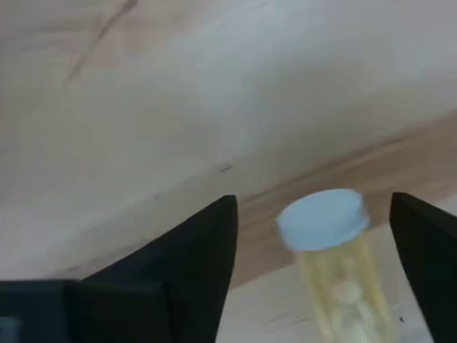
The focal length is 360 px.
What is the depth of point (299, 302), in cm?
13.4
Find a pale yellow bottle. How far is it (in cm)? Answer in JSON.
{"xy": [323, 221], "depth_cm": 11.3}
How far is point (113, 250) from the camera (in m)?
0.134
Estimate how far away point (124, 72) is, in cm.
12.0
